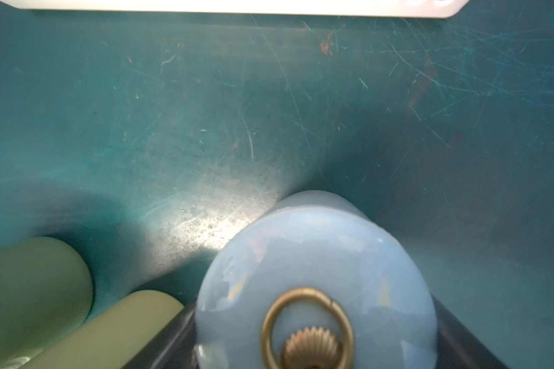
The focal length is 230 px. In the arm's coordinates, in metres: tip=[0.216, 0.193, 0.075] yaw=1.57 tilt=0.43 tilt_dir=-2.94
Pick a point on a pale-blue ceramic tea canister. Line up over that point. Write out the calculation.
Pale-blue ceramic tea canister: at (312, 262)
Spot straight below the gripper: (303, 312)
Error right in the image ≈ 0.005 m
Error up in the image ≈ 0.029 m
Image right, in the arm's axes = (cos(yaw), sin(yaw)) = (cos(1.57), sin(1.57)) = (0.001, 1.000)
Image up, in the arm's axes = (-sin(yaw), cos(yaw)) = (-1.000, 0.001)
Move = error right * image right + error up * image up = 0.005 * (0.001, 1.000) + 0.029 * (-1.000, 0.001) = (-0.029, 0.005) m
New position = tip + move = (0.216, 0.193) + (-0.029, 0.005) = (0.187, 0.198) m
Distance to move = sqrt((-0.029)^2 + 0.005^2) = 0.029 m
Lined up before the move (within 0.02 m)? 0.029 >= 0.02, so no
